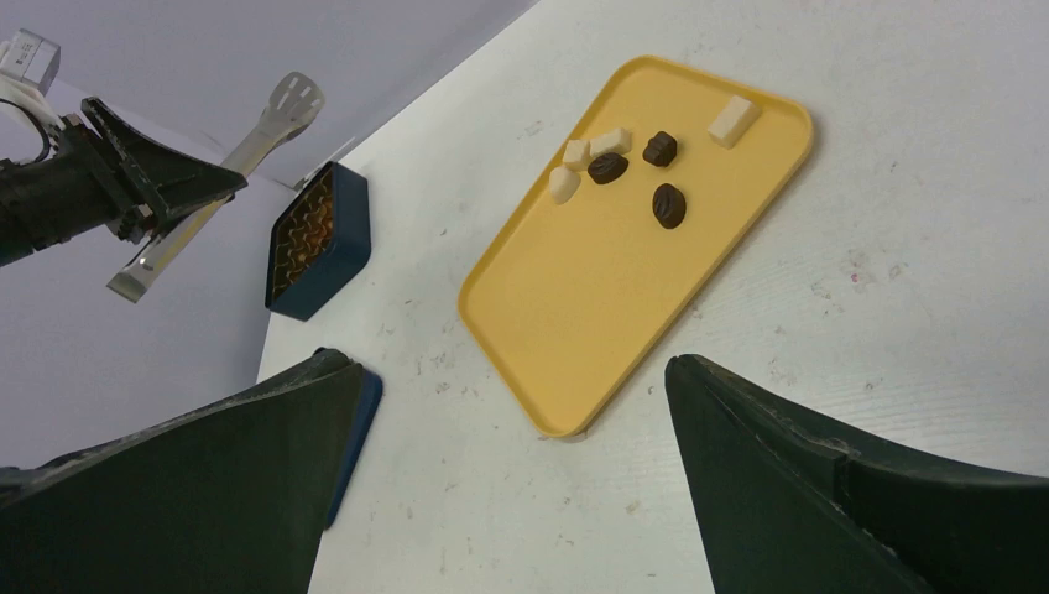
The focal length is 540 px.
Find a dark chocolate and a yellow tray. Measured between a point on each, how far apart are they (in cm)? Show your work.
Dark chocolate: pixel (606, 167), depth: about 46.9 cm
Yellow tray: pixel (584, 279), depth: about 46.2 cm
Offset in the image plane: about 10.0 cm
Depth offset = 46.9 - 46.2 = 0.7 cm
Total distance = sqrt(offset in the image plane^2 + depth offset^2) = sqrt(10.0^2 + 0.7^2) = 10.0 cm
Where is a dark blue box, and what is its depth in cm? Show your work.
Pixel: (322, 229)
Edges: (266, 304), (366, 190)
Size in pixels = sqrt((366 - 266)^2 + (304 - 190)^2) = 152 px
True size: about 22.4 cm
Distance from the camera = focal length * true size / size in pixels = 540 * 22.4 / 152 = 79.6 cm
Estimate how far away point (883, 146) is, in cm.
33.3
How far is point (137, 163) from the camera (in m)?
0.421
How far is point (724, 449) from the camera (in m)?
0.111
